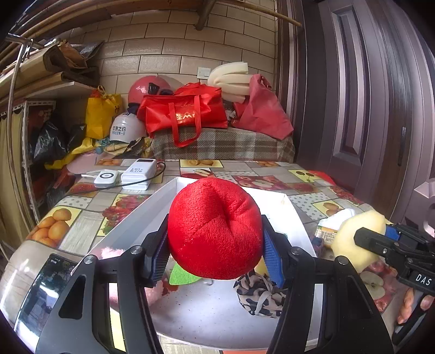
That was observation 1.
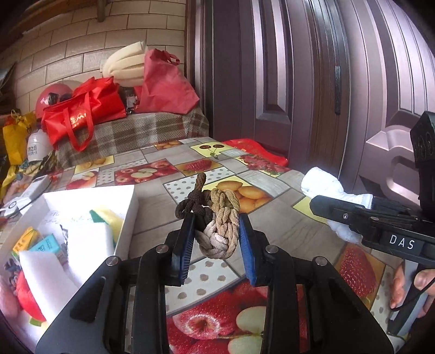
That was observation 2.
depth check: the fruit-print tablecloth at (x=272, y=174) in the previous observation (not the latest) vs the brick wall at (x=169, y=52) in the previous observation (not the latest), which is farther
the brick wall

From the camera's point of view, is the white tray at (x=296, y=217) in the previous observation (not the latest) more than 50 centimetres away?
no

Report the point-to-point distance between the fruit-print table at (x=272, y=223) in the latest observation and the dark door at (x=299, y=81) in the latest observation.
58.1 centimetres

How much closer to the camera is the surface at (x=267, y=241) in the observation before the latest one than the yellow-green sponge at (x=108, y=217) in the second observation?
9.1 centimetres

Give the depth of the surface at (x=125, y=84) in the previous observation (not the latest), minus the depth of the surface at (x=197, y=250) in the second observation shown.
64.1 centimetres

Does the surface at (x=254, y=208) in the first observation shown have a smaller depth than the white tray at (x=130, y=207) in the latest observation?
yes

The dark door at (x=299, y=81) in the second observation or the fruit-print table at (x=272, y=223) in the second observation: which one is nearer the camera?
the fruit-print table

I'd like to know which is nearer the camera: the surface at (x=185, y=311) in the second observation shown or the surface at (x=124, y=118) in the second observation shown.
the surface at (x=185, y=311) in the second observation shown

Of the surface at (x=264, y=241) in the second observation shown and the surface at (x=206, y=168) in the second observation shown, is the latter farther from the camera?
yes

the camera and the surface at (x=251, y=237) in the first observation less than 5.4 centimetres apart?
no

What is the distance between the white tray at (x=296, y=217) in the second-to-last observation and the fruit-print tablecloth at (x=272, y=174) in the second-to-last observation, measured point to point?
35.1 centimetres

